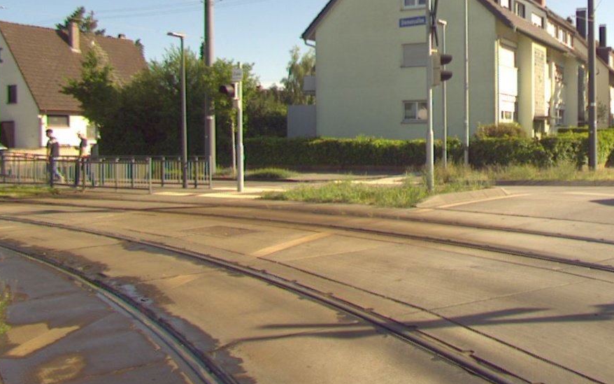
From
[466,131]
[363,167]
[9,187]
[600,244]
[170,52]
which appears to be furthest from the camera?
[170,52]

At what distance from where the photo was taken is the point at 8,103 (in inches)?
2150

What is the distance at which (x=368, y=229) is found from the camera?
11105 millimetres

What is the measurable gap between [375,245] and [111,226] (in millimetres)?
5465

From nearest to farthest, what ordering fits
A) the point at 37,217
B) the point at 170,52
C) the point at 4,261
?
1. the point at 4,261
2. the point at 37,217
3. the point at 170,52

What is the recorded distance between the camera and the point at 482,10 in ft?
104

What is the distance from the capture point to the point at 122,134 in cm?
3911

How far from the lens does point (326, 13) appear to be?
119 ft

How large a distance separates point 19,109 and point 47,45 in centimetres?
604

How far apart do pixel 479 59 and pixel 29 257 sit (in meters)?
25.9

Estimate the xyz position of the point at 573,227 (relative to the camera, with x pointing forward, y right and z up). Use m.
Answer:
(10.03, 3.97, -0.54)

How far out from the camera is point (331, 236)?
34.3 feet

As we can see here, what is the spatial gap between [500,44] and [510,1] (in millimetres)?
3990

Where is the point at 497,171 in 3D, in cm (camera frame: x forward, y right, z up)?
(2638, 739, 76)

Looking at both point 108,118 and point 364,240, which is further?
point 108,118

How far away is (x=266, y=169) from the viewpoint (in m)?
33.1

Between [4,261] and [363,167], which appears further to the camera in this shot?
[363,167]

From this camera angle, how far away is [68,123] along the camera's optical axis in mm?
54147

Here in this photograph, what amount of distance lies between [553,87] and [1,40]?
130 ft

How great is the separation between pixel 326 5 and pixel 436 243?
28855 millimetres

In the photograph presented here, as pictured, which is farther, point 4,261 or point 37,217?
point 37,217

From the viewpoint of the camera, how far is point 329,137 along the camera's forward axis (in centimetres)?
3692

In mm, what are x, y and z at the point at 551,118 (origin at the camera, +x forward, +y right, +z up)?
(34577, 12622, 3659)
